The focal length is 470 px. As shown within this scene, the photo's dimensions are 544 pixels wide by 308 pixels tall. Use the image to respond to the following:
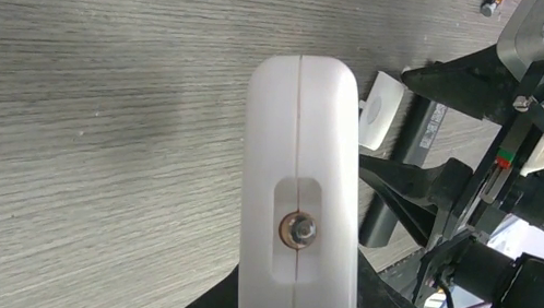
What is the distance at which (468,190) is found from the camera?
0.20 metres

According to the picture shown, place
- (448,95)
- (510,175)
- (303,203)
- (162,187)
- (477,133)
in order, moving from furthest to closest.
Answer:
(477,133) > (448,95) > (162,187) > (510,175) > (303,203)

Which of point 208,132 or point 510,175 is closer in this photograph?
point 510,175

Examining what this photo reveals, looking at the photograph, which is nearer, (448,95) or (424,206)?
(424,206)

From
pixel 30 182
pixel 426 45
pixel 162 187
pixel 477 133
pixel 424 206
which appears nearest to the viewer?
pixel 30 182

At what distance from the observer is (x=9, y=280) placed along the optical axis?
0.599 ft

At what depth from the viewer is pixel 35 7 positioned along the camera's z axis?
0.16 meters

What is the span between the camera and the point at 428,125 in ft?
1.15

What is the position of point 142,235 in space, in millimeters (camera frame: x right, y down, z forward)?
(-59, 38, 219)

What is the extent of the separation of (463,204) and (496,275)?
39.0cm

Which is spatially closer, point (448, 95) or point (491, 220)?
point (491, 220)

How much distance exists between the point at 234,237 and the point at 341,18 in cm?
13.4

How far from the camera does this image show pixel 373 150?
33.6 centimetres

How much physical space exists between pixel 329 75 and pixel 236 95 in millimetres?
159

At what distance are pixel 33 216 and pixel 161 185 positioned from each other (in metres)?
0.05

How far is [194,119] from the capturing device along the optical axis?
8.51 inches

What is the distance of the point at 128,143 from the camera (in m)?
0.20

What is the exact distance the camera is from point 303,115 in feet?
0.23

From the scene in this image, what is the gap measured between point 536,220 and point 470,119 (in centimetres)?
24.3

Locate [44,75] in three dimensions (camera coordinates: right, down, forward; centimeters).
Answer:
(-7.5, -2.6, 16.5)

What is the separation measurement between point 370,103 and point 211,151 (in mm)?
124

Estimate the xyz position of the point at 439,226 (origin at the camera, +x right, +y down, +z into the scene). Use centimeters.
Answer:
(8.4, 3.6, 22.7)

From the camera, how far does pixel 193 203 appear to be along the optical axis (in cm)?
23.4
